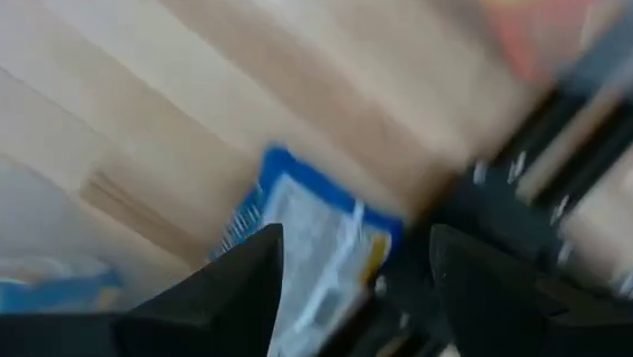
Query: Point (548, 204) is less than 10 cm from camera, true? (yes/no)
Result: no
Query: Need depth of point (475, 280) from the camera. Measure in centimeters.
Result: 8.0 cm
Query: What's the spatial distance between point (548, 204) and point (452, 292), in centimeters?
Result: 17.7 cm
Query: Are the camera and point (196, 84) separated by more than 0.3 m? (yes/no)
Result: no
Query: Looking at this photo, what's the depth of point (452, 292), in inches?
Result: 3.6 in
